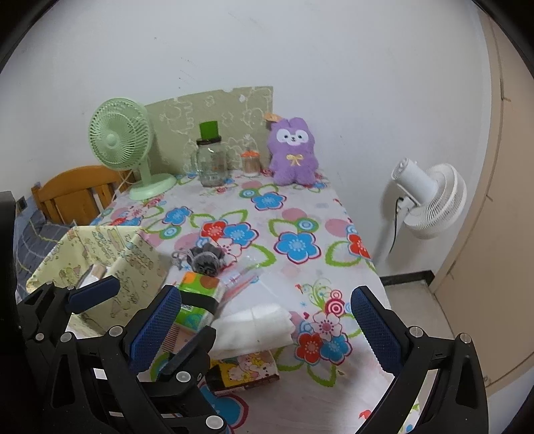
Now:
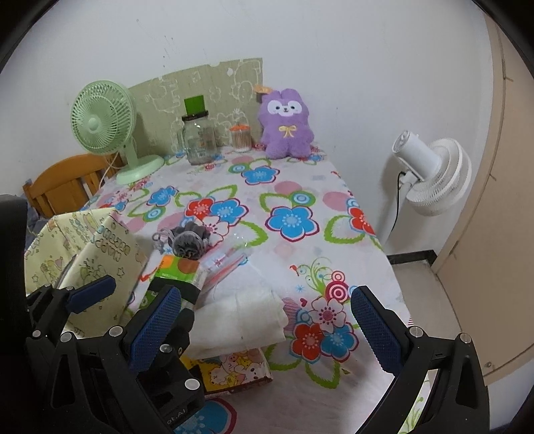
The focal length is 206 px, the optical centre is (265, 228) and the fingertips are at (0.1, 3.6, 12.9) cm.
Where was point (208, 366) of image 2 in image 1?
[227, 365]
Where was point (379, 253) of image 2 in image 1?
[373, 275]
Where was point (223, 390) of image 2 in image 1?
[239, 386]
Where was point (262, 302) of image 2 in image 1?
[273, 313]
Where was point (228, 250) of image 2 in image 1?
[242, 270]
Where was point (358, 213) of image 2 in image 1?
[356, 239]
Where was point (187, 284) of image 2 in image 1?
[209, 297]
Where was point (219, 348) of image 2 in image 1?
[238, 349]
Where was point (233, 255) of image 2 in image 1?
[246, 274]
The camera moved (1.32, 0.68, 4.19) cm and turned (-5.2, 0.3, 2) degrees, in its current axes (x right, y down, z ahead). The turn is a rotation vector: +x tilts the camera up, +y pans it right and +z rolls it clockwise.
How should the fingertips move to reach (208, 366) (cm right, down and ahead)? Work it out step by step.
In image 1: (227, 365)
Lens distortion: large, but it mostly cancels out here
Without the rotation = (227, 365) rotated by (5.2, -0.3, -2) degrees = (232, 341)
Disparity in y = 341 - 366 = -25 px
Pixels from centre = 341 - 228 = 113 px
Depth = (focal length * move down - pixels from centre * move ahead) / disparity = (206 * 0.68 - 113 * 4.19) / (-25) = (140.08 - 473.47) / (-25) = -333.39 / (-25) = 13.3 cm
Right of the camera ≈ -4.5 cm
Down from the camera ≈ 10.9 cm
Offset = (right, down, depth) - fingertips = (-4.5, 10.9, 13.3) - (0.1, 3.6, 12.9) = (-4.6, 7.3, 0.4) cm
Is that point where the fingertips would close? no
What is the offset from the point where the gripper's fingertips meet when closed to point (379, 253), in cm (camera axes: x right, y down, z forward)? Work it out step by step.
In image 1: (373, 275)
Lens distortion: too large to triangulate
Depth by eye ≈ 25.1 cm
Right of the camera ≈ 15.7 cm
Down from the camera ≈ 3.3 cm
Offset = (right, down, depth) - fingertips = (15.7, 3.3, 25.1) - (0.1, 3.6, 12.9) = (15.6, -0.3, 12.2) cm
Is that point where the fingertips would close? no
